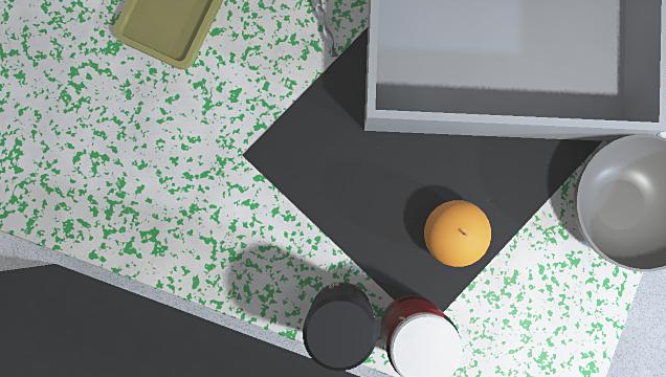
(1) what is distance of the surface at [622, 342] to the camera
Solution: 1.170 meters.
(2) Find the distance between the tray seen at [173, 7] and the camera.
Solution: 0.619 meters.
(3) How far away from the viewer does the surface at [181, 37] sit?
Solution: 0.617 meters.
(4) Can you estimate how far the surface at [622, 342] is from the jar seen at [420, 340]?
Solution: 0.926 meters.
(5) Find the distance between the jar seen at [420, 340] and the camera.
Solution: 0.474 meters.
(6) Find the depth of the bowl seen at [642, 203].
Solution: 0.591 meters.
